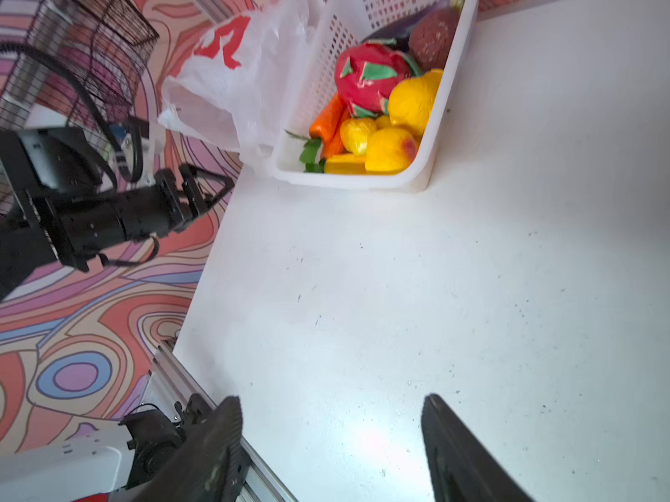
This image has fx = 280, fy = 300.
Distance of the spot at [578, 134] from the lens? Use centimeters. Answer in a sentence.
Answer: The camera is separated from the spot at [578, 134] by 31.7cm.
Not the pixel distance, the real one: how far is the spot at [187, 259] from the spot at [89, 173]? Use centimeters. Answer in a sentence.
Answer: The real-world distance between the spot at [187, 259] and the spot at [89, 173] is approximately 45.2cm.
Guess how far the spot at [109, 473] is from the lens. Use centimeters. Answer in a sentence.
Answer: The spot at [109, 473] appears at a camera distance of 36.1cm.
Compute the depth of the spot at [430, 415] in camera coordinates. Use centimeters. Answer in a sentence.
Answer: The camera sees the spot at [430, 415] at a depth of 9.0cm.
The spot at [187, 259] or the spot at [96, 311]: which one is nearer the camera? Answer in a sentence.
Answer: Of the spot at [96, 311] and the spot at [187, 259], the one nearer the lens is the spot at [96, 311].
